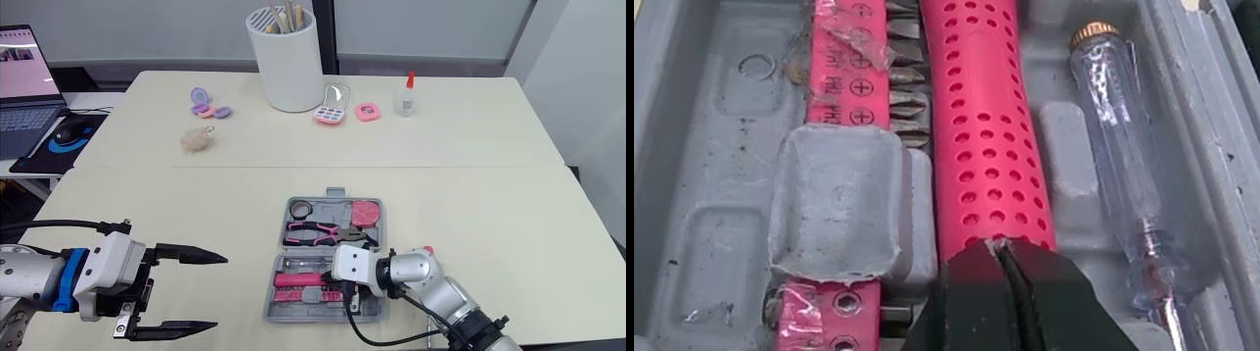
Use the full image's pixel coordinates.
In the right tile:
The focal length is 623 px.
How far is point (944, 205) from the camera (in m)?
0.112
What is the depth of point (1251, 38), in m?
0.143
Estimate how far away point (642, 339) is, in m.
0.094
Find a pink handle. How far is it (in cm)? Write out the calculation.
Pixel: (983, 128)
Edge pixels: (932, 116), (1028, 106)
Size in the image = sqrt((1028 - 932)^2 + (116 - 106)^2) = 97 px
Real size ≈ 1.9 cm
Depth = focal length * real size / size in the image = 623 * 1.9 / 97 = 12.2 cm
